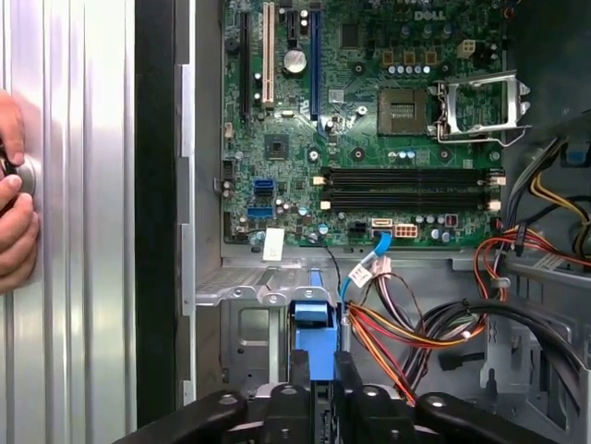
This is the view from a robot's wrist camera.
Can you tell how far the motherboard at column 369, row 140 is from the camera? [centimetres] Around 31.9 cm.
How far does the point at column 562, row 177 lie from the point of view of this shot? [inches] I'd estimate 12.7 in.
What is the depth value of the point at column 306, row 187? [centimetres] 32.2 cm or so.
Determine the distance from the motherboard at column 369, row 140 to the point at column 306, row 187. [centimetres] Around 6.9 cm.
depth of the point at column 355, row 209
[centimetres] Estimated at 31.8 cm.
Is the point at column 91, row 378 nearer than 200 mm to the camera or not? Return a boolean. False
